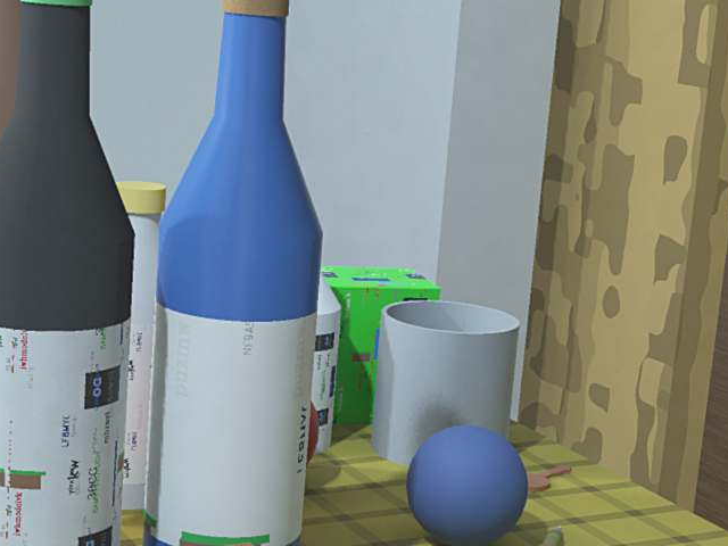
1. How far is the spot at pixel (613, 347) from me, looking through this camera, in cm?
~237.9 cm.
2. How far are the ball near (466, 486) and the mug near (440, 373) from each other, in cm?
~15.4 cm.
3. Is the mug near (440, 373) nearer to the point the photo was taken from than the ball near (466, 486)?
No.
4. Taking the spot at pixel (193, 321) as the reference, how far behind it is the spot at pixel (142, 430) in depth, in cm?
~16.8 cm.
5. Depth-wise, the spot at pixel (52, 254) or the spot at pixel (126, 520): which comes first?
The spot at pixel (52, 254).
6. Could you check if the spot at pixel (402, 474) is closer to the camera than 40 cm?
No.
